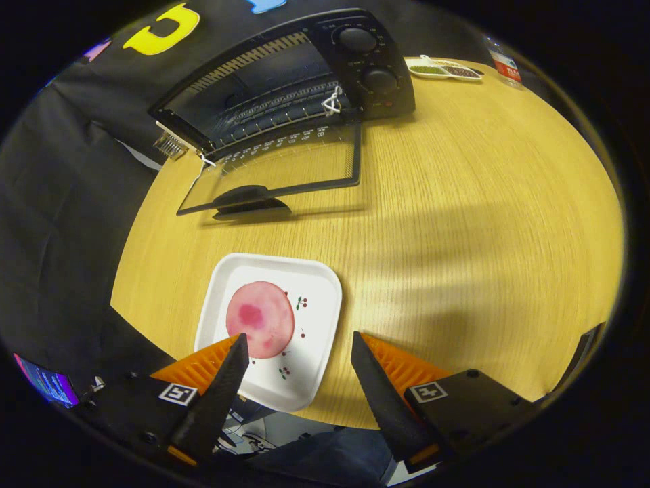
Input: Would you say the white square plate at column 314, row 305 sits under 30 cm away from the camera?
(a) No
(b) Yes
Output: b
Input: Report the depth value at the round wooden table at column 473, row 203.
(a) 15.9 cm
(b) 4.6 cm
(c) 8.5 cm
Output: a
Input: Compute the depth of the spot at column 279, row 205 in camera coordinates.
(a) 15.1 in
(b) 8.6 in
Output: b
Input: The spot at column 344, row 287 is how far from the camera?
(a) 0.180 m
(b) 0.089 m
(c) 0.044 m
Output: a
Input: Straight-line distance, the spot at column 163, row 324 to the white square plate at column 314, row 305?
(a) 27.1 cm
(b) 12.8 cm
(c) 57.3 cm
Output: a
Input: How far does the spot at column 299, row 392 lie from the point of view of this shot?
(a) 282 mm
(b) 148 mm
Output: b
